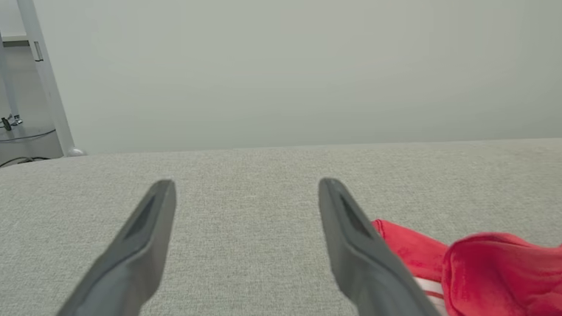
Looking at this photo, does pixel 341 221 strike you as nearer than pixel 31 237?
Yes

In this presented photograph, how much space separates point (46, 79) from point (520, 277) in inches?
28.39

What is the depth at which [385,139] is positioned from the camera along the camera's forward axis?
72.1 centimetres

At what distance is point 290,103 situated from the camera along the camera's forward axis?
0.670m

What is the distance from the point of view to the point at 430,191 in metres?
0.364

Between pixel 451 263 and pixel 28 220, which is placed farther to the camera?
pixel 28 220

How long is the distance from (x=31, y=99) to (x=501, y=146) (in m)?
1.903

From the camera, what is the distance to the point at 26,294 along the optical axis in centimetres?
23.6

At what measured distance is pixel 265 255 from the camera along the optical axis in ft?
0.912

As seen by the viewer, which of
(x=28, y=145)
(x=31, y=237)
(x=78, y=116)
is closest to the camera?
(x=31, y=237)

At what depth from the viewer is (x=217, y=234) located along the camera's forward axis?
0.975 ft

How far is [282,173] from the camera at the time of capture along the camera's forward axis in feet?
1.282

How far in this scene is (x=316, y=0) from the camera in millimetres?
582

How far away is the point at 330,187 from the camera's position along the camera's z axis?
10.4cm

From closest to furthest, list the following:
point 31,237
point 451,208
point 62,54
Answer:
point 31,237, point 451,208, point 62,54

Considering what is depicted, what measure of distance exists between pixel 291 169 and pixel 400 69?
360mm

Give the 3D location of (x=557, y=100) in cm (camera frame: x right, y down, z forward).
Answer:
(49.7, -10.3, 70.7)

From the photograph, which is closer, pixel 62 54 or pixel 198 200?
pixel 198 200

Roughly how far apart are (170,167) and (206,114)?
0.934 ft

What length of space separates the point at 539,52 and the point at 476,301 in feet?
1.992

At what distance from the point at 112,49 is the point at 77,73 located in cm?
8.6

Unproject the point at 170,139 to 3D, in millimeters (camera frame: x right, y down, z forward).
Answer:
(-219, -37, 690)

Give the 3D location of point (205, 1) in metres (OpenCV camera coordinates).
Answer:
(-0.121, -0.251, 0.569)
